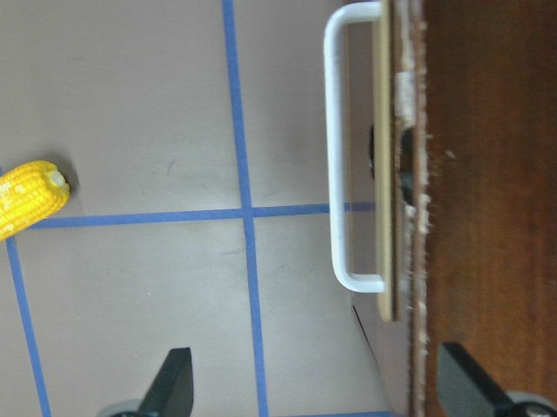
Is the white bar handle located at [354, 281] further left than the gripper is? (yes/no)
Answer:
no
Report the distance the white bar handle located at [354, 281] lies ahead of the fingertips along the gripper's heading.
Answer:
about 9.1 cm
